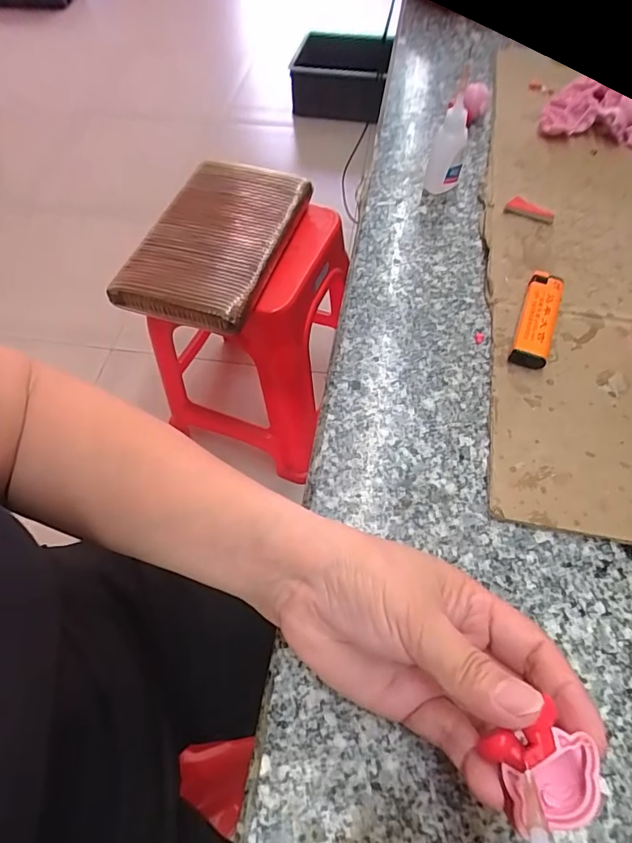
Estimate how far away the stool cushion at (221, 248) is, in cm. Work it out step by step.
Edge pixels: (253, 166), (168, 321)
Physical size ~ 29.6 cm
Apparent size = sqrt((253 - 168)**2 + (321 - 166)**2) = 177 px
Focal length ~ 470 px
Depth = focal length * physical size / apparent size = 470 * 29.6 / 177 = 78.6 cm
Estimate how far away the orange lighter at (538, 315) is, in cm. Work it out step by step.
Edge pixels: (549, 274), (525, 367)
Physical size ~ 6.7 cm
Apparent size = sqrt((549 - 525)**2 + (367 - 274)**2) = 96 px
Depth = focal length * physical size / apparent size = 470 * 6.7 / 96 = 32.8 cm
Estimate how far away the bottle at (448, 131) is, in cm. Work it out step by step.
Edge pixels: (467, 67), (435, 195)
Physical size ~ 10.9 cm
Apparent size = sqrt((467 - 435)**2 + (195 - 67)**2) = 132 px
Depth = focal length * physical size / apparent size = 470 * 10.9 / 132 = 38.8 cm
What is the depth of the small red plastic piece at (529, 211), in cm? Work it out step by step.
Edge pixels: (506, 204), (554, 217)
Physical size ~ 4.2 cm
Apparent size = sqrt((554 - 506)**2 + (217 - 204)**2) = 50 px
Depth = focal length * physical size / apparent size = 470 * 4.2 / 50 = 39.5 cm
